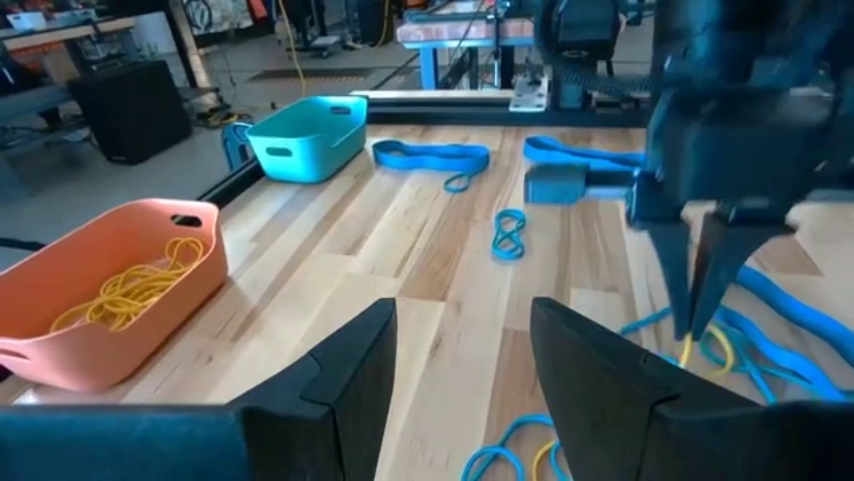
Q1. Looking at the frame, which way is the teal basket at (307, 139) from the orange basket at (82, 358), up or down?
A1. up

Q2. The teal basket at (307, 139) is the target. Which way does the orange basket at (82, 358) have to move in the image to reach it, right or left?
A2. right

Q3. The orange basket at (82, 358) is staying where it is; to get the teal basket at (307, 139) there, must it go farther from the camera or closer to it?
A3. closer

